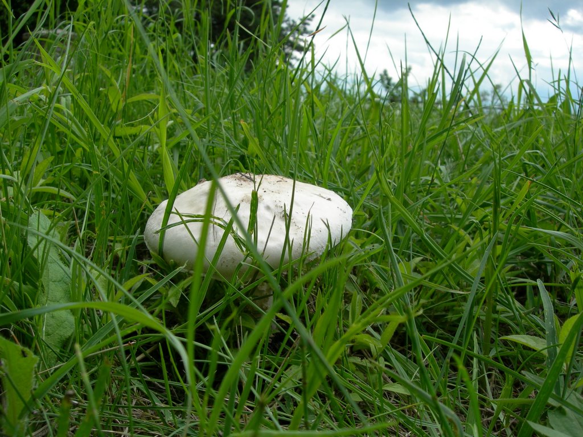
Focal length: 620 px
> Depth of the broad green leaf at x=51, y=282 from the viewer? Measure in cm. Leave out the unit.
34.1
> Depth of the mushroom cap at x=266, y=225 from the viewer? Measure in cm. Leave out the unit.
37.7
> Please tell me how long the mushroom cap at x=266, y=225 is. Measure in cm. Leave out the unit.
12.8
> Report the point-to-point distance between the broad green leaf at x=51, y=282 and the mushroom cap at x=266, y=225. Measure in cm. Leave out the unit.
12.7
